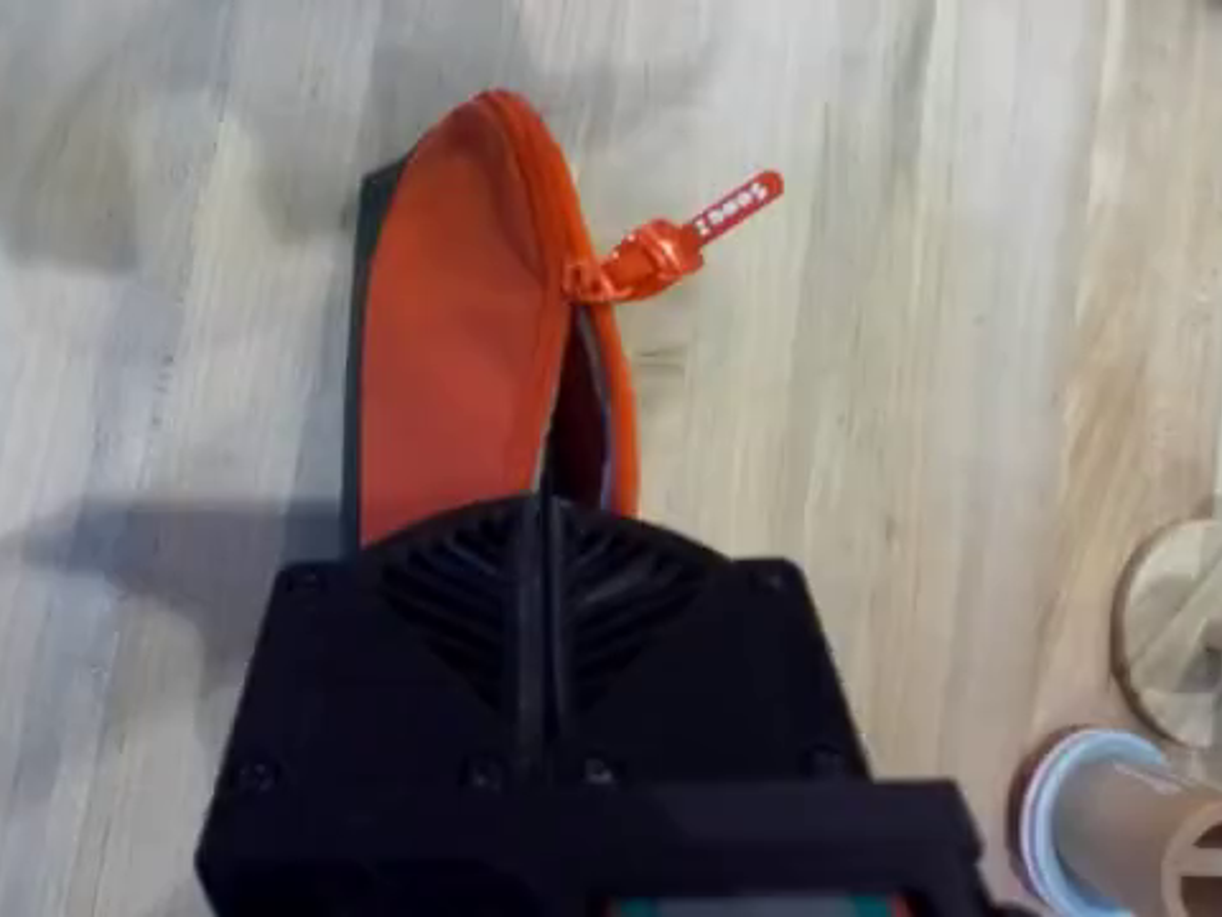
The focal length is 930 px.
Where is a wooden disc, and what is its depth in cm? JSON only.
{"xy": [1200, 574], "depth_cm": 41.5}
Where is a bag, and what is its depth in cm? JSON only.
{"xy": [487, 360], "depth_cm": 25.1}
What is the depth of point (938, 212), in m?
0.396
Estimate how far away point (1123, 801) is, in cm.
36.0
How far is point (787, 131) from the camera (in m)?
0.378
